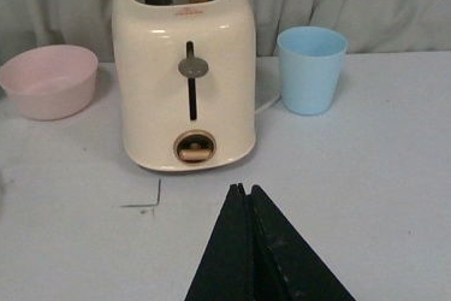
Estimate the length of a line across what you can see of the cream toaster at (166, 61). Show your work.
True span ≈ 12.3 cm
Endpoints: (116, 61), (254, 61)
Span in the image = 254 - 116 = 138 px
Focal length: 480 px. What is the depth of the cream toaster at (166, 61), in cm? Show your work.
Distance from the camera = focal length × true span / span in the image = 480 × 12.3 / 138 = 42.8 cm
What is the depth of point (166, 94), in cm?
41.7
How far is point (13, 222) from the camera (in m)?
0.429
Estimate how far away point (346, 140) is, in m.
0.516
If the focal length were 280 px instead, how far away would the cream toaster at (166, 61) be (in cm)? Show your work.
Distance from the camera = focal length × true span / span in the image = 280 × 12.3 / 138 = 25.0 cm
